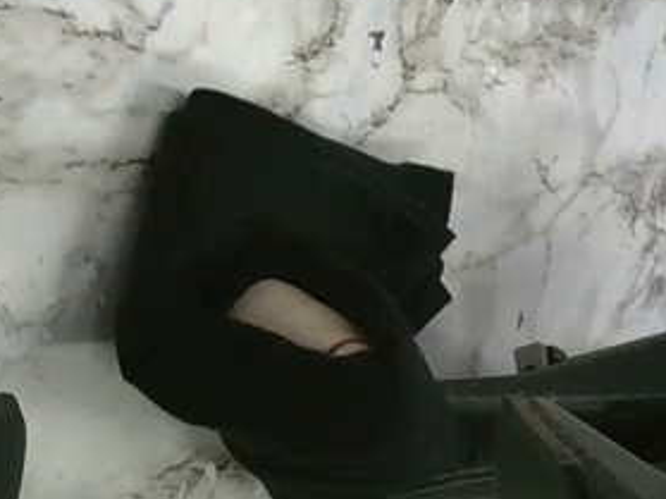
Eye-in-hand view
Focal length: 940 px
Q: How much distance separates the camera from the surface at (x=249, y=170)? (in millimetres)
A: ~192 millimetres.
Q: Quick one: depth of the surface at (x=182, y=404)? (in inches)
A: ~7.0 inches.
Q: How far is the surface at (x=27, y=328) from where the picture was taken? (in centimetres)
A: ~17.0 centimetres.
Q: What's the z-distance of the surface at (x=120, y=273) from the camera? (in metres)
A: ~0.185 metres.
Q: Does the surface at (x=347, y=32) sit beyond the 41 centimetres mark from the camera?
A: No.
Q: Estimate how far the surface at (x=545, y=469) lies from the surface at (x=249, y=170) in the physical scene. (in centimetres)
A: ~9.4 centimetres.
